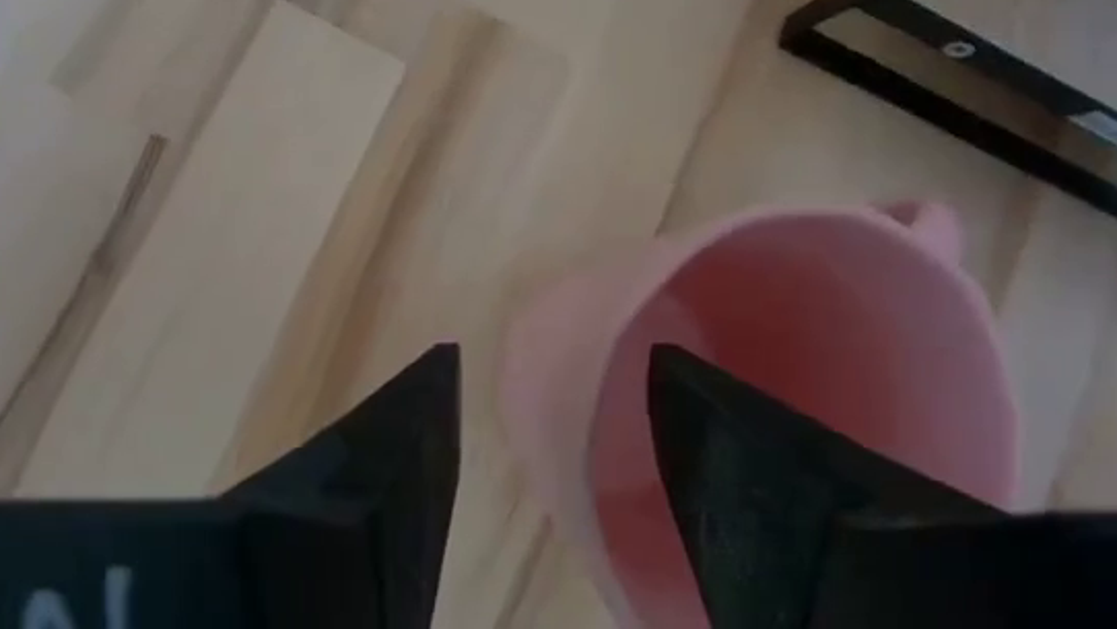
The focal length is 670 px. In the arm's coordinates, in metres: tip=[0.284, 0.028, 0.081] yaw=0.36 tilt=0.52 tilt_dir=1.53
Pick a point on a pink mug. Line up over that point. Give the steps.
Pink mug: pixel (823, 300)
Where the gripper would land: (471, 365)
Gap right in the picture ~ 0.069 m
Gap up in the picture ~ 0.016 m
Picture right, in the arm's axes = (cos(yaw), sin(yaw)) = (cos(0.36), sin(0.36)) = (0.936, 0.352)
Picture up, in the arm's axes = (-sin(yaw), cos(yaw)) = (-0.352, 0.936)
Move = gap right * picture right + gap up * picture up = 0.069 * (0.936, 0.352) + 0.016 * (-0.352, 0.936) = (0.059, 0.039) m
Target = tip + move = (0.284, 0.028) + (0.059, 0.039) = (0.343, 0.067) m
Distance to move = sqrt(0.059**2 + 0.039**2) = 0.071 m
Lined up before moving (within 0.02 m)? 0.071 >= 0.02, so no
